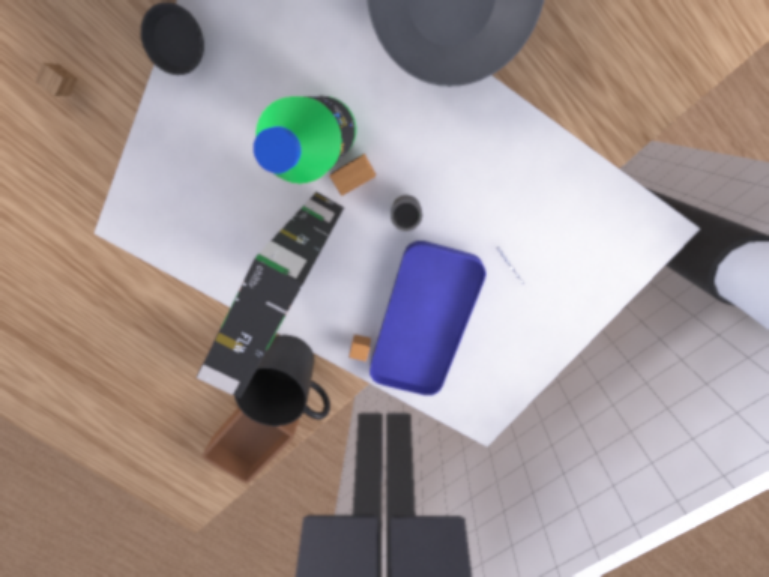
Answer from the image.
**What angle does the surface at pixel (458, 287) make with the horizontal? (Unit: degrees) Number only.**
0

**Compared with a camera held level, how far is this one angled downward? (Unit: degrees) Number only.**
66

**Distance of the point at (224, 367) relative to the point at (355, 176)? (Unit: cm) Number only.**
25.4

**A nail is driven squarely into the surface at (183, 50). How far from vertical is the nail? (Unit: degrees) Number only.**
0

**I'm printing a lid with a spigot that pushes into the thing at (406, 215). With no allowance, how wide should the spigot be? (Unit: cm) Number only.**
3.0

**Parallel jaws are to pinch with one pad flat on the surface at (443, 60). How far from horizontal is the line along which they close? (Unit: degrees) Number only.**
50

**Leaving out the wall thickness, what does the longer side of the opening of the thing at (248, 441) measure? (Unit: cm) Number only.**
12.0

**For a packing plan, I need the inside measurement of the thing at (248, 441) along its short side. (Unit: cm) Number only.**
7.4

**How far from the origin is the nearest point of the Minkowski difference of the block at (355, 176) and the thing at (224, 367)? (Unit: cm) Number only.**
1.5

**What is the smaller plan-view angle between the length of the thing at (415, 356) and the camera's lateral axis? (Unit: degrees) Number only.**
75

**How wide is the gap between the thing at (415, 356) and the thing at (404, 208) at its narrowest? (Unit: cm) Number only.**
2.2

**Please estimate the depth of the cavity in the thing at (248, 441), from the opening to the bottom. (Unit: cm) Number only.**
3.2

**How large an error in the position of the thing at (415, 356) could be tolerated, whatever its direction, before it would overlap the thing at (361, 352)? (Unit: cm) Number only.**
0.8

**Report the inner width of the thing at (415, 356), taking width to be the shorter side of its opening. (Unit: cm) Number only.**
10.1

